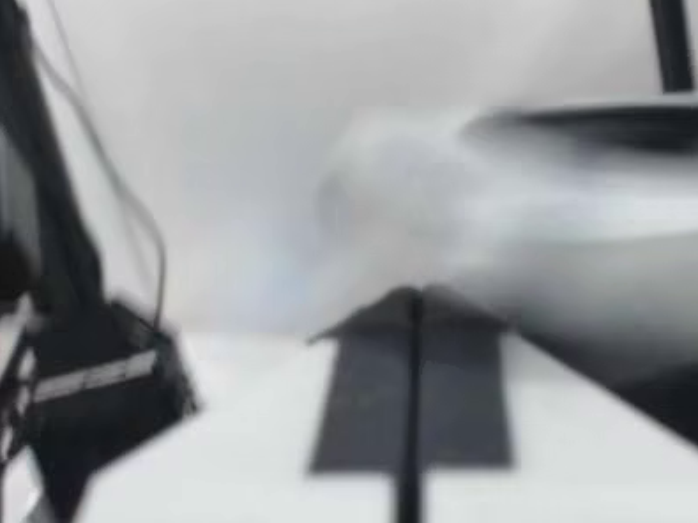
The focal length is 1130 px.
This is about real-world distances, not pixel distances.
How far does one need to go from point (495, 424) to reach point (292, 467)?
15 mm

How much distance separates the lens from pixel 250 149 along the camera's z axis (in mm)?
894

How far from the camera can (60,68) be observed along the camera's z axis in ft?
2.998

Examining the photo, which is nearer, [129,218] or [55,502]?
[55,502]

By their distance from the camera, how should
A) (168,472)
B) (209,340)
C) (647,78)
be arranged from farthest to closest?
1. (209,340)
2. (647,78)
3. (168,472)

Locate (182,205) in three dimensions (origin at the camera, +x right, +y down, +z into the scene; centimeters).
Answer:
(-13.5, -4.5, 92.9)

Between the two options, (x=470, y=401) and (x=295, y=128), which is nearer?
(x=470, y=401)

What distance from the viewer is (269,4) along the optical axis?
843 mm

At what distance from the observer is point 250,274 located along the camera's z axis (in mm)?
939

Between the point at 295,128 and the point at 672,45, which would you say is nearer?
the point at 672,45

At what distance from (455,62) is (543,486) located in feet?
2.528

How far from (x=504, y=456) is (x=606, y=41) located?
0.749 meters

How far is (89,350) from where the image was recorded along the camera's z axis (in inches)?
23.97

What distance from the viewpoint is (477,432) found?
0.258 ft

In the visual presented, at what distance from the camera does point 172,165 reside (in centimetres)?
91.7

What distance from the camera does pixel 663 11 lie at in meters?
0.712

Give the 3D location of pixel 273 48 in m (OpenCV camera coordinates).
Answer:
(-0.057, -0.159, 0.856)

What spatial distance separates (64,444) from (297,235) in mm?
340

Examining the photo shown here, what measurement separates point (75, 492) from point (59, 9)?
0.427 m

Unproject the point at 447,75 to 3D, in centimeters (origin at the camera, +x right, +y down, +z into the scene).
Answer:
(7.2, -13.6, 82.8)

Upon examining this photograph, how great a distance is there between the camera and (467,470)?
73 mm

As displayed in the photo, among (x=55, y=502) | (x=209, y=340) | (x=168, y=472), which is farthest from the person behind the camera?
(x=209, y=340)
